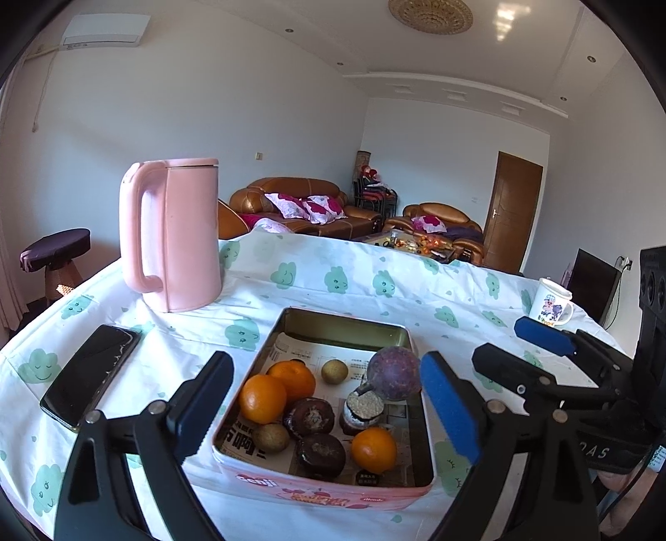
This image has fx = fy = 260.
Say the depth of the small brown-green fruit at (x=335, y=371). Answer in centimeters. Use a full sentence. In camera coordinates, the small brown-green fruit at (x=335, y=371) has a depth of 24.6 centimeters.
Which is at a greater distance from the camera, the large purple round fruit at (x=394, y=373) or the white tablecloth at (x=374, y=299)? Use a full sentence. Of the large purple round fruit at (x=394, y=373) and the white tablecloth at (x=374, y=299), the camera is farther from the white tablecloth.
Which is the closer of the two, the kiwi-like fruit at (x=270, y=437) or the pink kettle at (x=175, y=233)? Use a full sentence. Looking at the kiwi-like fruit at (x=270, y=437) and the pink kettle at (x=175, y=233), what sits nearer the lens is the kiwi-like fruit.
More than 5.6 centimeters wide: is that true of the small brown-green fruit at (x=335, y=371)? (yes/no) no
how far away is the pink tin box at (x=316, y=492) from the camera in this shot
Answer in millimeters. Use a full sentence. The distance between the lens and the pink tin box at (x=316, y=492) is 119 millimeters.
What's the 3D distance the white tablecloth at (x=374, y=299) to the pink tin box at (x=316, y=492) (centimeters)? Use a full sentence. Measured point to point, the white tablecloth at (x=374, y=299) and the pink tin box at (x=316, y=492) are 35.3 centimeters apart.
